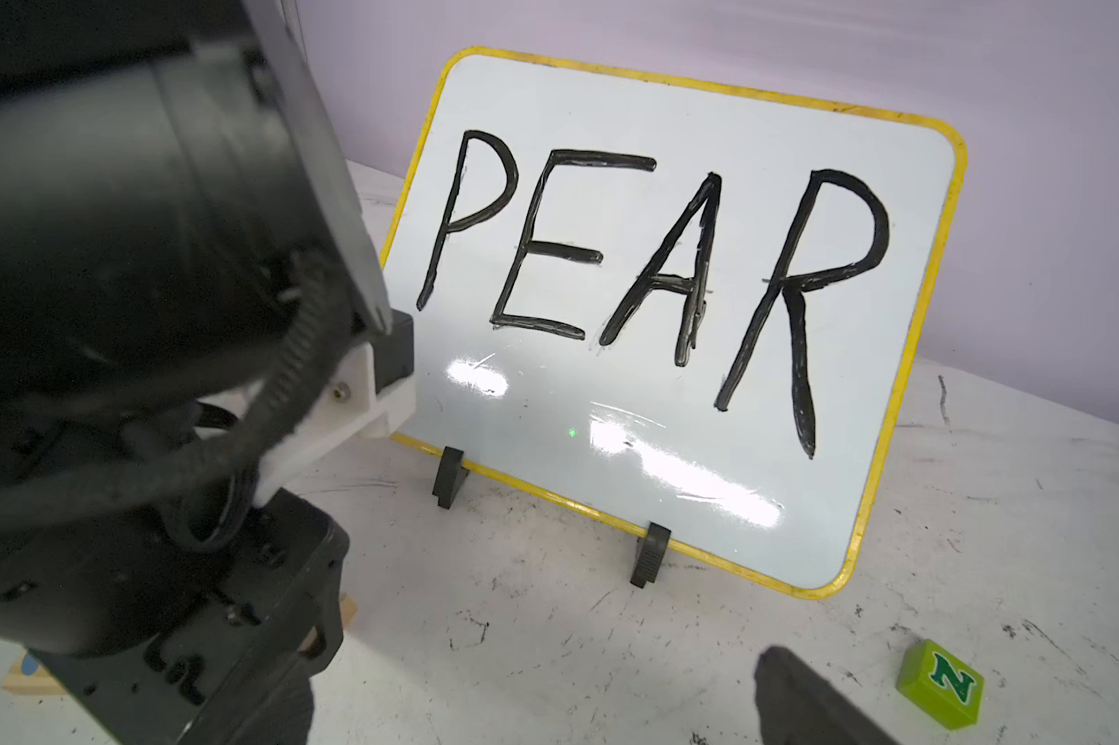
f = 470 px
(1) What would you say the width of the whiteboard is? Round it. Don't use digits.
Solution: Thirty-five centimetres
